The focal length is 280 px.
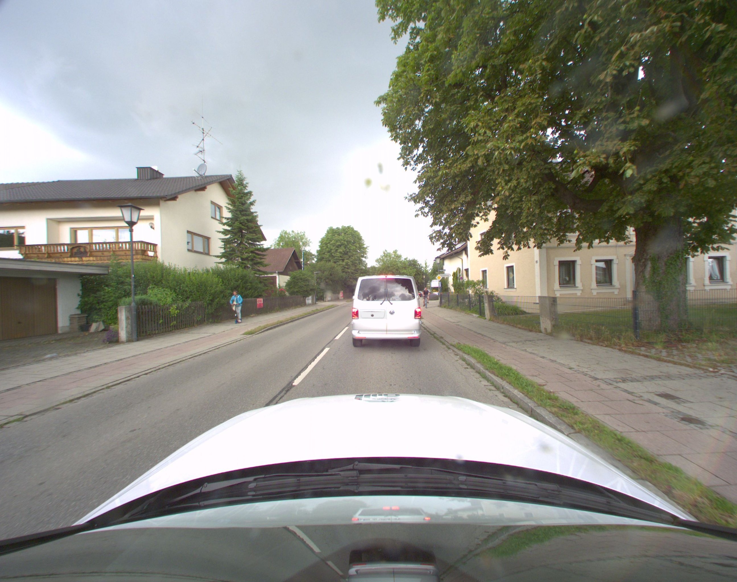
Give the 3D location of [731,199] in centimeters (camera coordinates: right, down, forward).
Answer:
(643, -160, 496)

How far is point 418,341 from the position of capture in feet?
23.9

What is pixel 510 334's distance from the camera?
852cm

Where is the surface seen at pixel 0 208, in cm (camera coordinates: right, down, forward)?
(-2116, -455, 1566)

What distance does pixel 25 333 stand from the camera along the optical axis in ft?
34.5

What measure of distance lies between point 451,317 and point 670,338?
29.3 ft

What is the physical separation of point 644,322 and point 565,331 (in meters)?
1.58

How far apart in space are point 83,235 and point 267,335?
1740 centimetres

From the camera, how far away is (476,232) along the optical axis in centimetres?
2189

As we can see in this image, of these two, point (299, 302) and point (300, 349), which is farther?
point (299, 302)

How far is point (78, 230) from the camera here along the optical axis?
16318 mm

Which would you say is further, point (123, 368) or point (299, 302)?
point (299, 302)

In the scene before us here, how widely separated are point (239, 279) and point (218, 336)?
7835mm

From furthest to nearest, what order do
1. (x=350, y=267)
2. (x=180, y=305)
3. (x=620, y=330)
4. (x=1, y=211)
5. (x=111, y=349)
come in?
(x=350, y=267) > (x=1, y=211) > (x=180, y=305) > (x=111, y=349) > (x=620, y=330)

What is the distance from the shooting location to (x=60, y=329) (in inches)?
458

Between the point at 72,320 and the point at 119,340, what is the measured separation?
624 cm

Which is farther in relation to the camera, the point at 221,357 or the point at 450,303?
the point at 450,303

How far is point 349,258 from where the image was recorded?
53.3 meters

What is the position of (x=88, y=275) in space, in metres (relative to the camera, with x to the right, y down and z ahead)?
(-12.73, -0.62, 12.30)

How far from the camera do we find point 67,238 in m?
16.2

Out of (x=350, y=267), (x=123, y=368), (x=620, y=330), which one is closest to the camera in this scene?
(x=123, y=368)

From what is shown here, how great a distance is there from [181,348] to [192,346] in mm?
321

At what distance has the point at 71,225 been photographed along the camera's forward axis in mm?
16174
